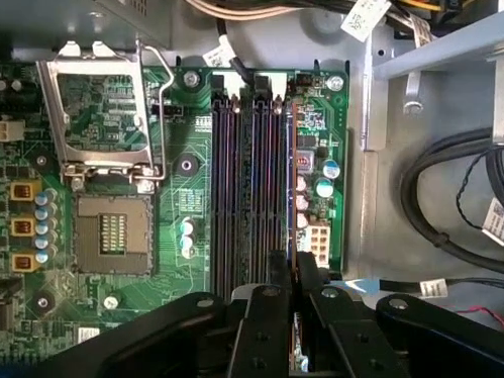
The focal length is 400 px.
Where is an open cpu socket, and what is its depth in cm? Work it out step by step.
Position in the image: (114, 231)
Opposite edges: (112, 272), (114, 196)
Span in the image = √((114 − 112)² + (272 − 196)²) = 76 px
True span ≈ 4.0 cm
Depth = focal length × true span / span in the image = 400 × 4.0 / 76 = 21.1 cm
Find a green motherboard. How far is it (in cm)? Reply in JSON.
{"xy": [2, 196], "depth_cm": 20.5}
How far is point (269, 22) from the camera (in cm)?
20.8
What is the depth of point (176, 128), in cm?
20.2
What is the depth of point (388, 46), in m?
0.204
